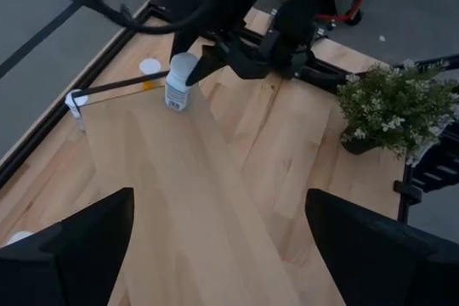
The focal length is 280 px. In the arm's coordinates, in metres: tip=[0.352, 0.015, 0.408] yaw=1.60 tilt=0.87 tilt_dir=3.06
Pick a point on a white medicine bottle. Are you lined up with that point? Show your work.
White medicine bottle: at (180, 81)
Where the gripper would land if it went straight down: (181, 276)
Error right in the picture ≈ -0.016 m
Error up in the picture ≈ 0.237 m
Picture right, in the arm's axes = (cos(yaw), sin(yaw)) = (cos(1.60), sin(1.60)) = (-0.029, 1.000)
Picture up, in the arm's axes = (-sin(yaw), cos(yaw)) = (-1.000, -0.029)
Move = error right × picture right + error up × picture up = -0.016 × (-0.029, 1.000) + 0.237 × (-1.000, -0.029) = (-0.237, -0.023) m
Goal = tip + move = (0.352, 0.015) + (-0.237, -0.023) = (0.115, -0.008) m
Distance to move = √((-0.237)² + (-0.023)²) = 0.238 m
Lined up (within 0.02 m)? 0.238 ≥ 0.02, so no
